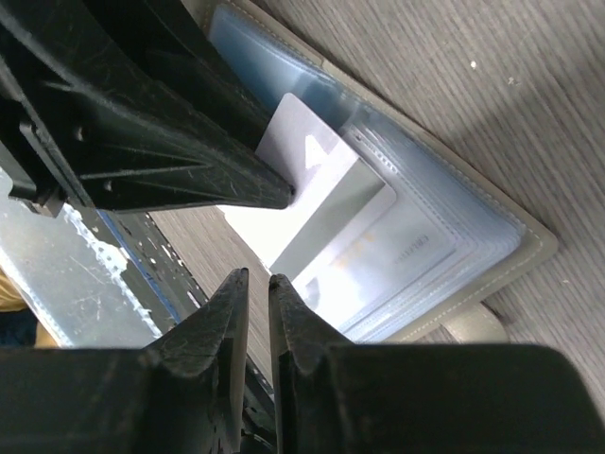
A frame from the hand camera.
Question: Let me know the depth of point (585, 264).
[A] 5.4 in
[B] 3.4 in
Answer: [A]

Question: What is the depth value of point (593, 274)?
[A] 5.4 in
[B] 11.5 in
[C] 3.7 in
[D] 7.9 in
Answer: [A]

Question: Depth to point (115, 391), please.
[A] 1.2 in
[B] 2.1 in
[C] 0.7 in
[D] 3.7 in
Answer: [A]

Question: Not the pixel distance, the real one: how far is point (115, 391) from point (577, 154)?
[A] 11.4 in
[B] 5.4 in
[C] 24.3 in
[D] 51.5 in
Answer: [B]

Question: Looking at this photo, what's the depth of point (328, 260)?
[A] 3.4 in
[B] 1.7 in
[C] 6.8 in
[D] 0.8 in
Answer: [C]

